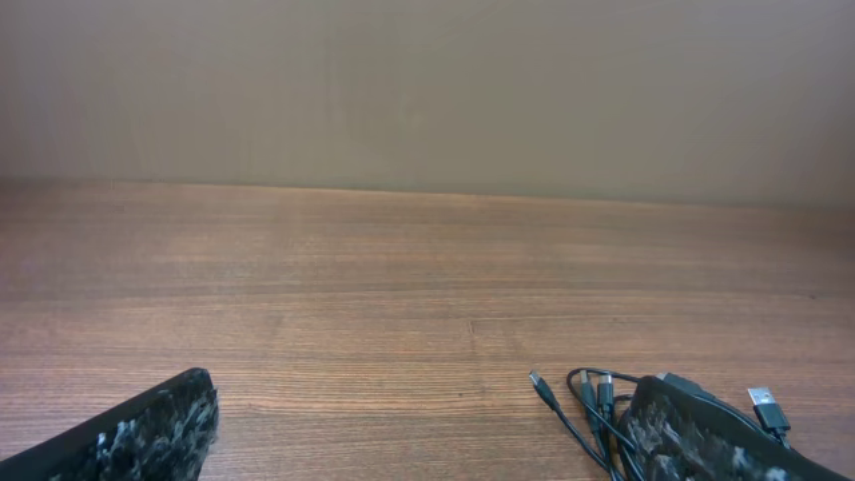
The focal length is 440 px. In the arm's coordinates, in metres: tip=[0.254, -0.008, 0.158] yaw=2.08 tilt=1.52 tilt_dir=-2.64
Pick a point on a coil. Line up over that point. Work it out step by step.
Coil: pixel (596, 409)
Spot straight below the gripper: below the picture
Offset right in the picture ≈ 0.134 m
Offset up in the picture ≈ 0.144 m
Picture right, in the arm's axes = (cos(yaw), sin(yaw)) = (cos(2.08), sin(2.08)) = (-0.487, 0.873)
Picture up, in the arm's axes = (-sin(yaw), cos(yaw)) = (-0.873, -0.487)
Move = offset right × picture right + offset up × picture up = 0.134 × (-0.487, 0.873) + 0.144 × (-0.873, -0.487) = (-0.191, 0.047) m
Goal = tip + move = (0.254, -0.008) + (-0.191, 0.047) = (0.063, 0.039) m
Length of the move = √((-0.191)² + 0.047²) = 0.197 m
Already lined up (within 0.02 m)? 0.197 ≥ 0.02, so no
